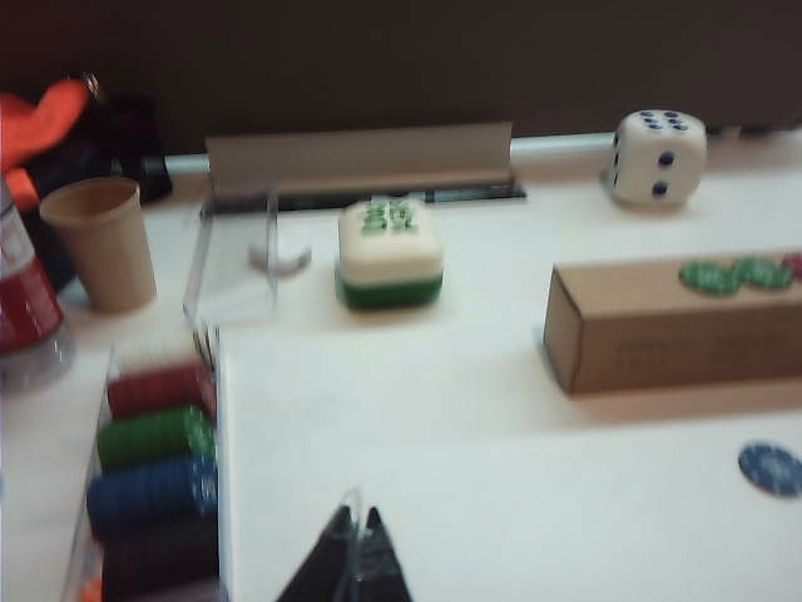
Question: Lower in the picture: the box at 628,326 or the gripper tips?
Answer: the gripper tips

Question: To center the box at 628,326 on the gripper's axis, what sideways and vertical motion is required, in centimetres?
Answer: 15 cm to the right, 11 cm down

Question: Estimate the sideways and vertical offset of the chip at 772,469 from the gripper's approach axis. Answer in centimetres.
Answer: 23 cm to the right, 18 cm down

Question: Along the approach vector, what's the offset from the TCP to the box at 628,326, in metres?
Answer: about 0.25 m

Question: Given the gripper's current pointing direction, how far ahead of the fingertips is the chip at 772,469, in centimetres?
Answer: about 19 cm

